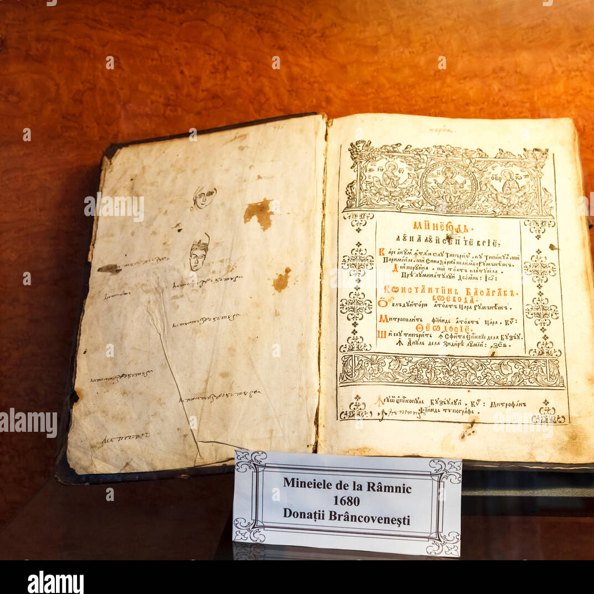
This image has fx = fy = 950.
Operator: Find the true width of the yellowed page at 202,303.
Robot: ~18.8 cm.
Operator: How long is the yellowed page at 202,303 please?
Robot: ~29.0 cm.
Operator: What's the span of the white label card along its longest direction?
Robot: ~16.0 cm.
